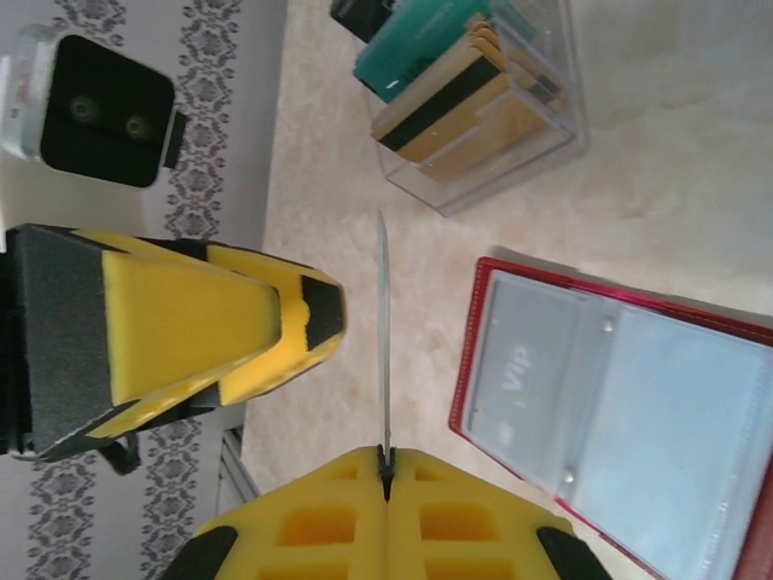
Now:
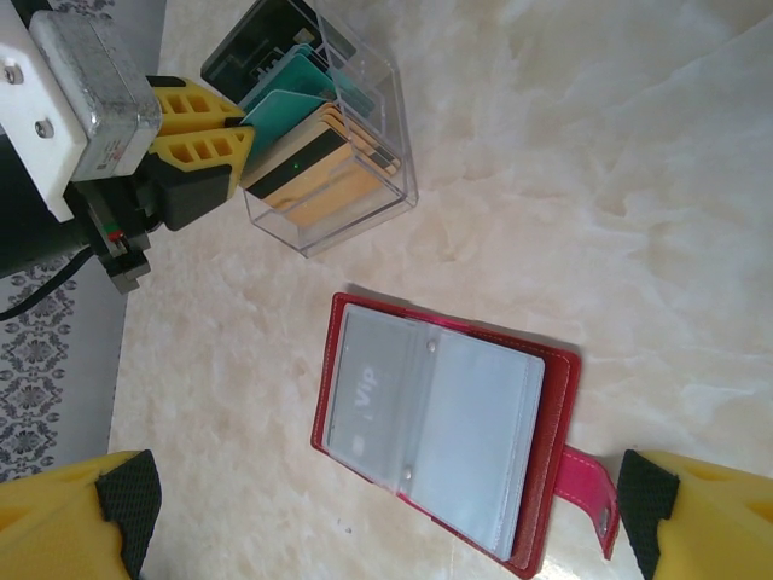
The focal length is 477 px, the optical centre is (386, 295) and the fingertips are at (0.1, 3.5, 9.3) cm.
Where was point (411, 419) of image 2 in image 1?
[576, 413]
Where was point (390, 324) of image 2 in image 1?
[551, 296]
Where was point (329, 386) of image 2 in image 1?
[470, 365]
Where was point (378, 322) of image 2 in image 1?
[535, 293]
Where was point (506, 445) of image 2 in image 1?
[722, 463]
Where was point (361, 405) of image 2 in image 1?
[511, 389]
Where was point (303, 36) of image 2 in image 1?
out of view
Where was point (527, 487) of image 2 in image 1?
[755, 524]
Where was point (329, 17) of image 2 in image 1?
out of view
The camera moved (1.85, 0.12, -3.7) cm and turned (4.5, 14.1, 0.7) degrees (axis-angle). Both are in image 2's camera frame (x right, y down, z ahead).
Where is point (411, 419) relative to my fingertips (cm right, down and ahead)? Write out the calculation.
In image 1: (576, 413)
Lens distortion: small
Corrected for the turn = (576, 413) rotated by (-4.5, -14.1, -0.7) degrees = (454, 443)
Parallax in x = 454 - 411 = 43 px
Pixels from centre = 454 - 386 = 68 px
Depth = (focal length * move right - pixels from centre * move ahead) / parallax = (477 * 1.85 - 68 * (-3.7)) / 43 = (882.45 - (-251.6)) / 43 = 1134.05 / 43 = 26.4 cm
Right of the camera = (x - centre x) * depth / focal length = (411 - 386) * 26.4 / 477 = 1.4 cm
Down from the camera = (y - centre y) * depth / focal length = (419 - 295) * 26.4 / 477 = 6.9 cm
From the fingertips = (right, down, depth) - fingertips = (1.4, 6.9, 26.4) - (0.1, 3.5, 9.3) = (1.3, 3.4, 17.1) cm
Would the fingertips close on that exact spot? no
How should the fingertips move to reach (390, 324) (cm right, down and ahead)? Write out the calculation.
In image 1: (551, 296)
Lens distortion: small
Corrected for the turn = (551, 296) rotated by (-4.5, -14.1, -0.7) degrees = (428, 331)
Parallax in x = 428 - 390 = 38 px
Pixels from centre = 428 - 386 = 42 px
Depth = (focal length * move right - pixels from centre * move ahead) / parallax = (477 * 1.85 - 42 * (-3.7)) / 38 = (882.45 - (-155.4)) / 38 = 1037.85 / 38 = 27.3 cm
Right of the camera = (x - centre x) * depth / focal length = (390 - 386) * 27.3 / 477 = 0.2 cm
Down from the camera = (y - centre y) * depth / focal length = (324 - 295) * 27.3 / 477 = 1.7 cm
From the fingertips = (right, down, depth) - fingertips = (0.2, 1.7, 27.3) - (0.1, 3.5, 9.3) = (0.1, -1.8, 18.0) cm
Would the fingertips close on that exact spot? no
